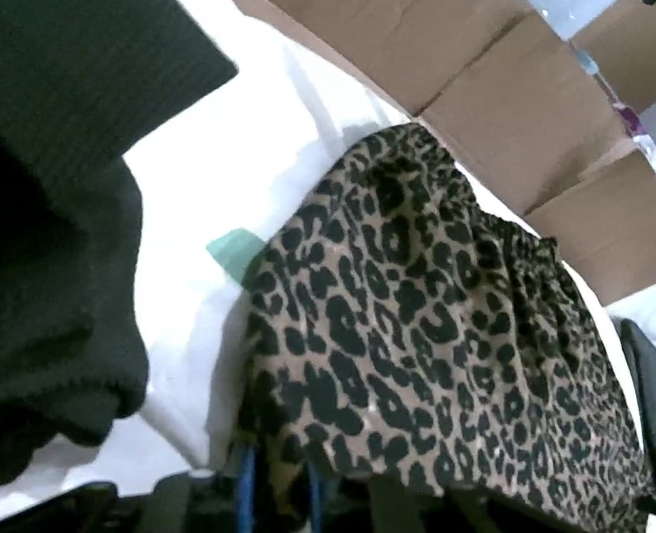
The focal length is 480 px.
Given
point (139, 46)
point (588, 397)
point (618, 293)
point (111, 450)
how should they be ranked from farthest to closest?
point (618, 293)
point (588, 397)
point (111, 450)
point (139, 46)

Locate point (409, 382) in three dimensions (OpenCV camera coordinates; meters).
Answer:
(0.046, 0.063, 0.256)

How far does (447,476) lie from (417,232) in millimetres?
160

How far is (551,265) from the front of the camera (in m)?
0.487

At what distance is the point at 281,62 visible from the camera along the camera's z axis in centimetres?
35.3

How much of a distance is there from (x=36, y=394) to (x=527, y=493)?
320 mm

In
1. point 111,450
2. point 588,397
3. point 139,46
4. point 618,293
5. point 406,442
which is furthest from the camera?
point 618,293

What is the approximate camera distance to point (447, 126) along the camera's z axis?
1.871ft

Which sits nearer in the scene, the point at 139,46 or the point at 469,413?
the point at 139,46

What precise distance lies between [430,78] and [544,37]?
0.511ft

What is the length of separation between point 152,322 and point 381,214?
18.9cm

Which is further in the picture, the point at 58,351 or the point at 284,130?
the point at 284,130

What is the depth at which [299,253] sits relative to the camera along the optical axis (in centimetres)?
24.3

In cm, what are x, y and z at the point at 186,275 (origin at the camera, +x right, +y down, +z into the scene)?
(-6.3, 0.3, 20.6)

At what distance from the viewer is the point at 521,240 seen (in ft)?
1.403

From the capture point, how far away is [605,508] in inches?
13.39

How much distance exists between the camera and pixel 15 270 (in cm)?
7.2

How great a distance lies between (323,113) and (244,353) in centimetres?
22.2

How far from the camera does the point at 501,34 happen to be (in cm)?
49.1

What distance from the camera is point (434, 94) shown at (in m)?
0.562

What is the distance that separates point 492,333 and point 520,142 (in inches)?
12.73

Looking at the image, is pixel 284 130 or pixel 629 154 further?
pixel 629 154

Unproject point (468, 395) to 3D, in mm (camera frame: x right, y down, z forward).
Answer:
(88, 77, 278)
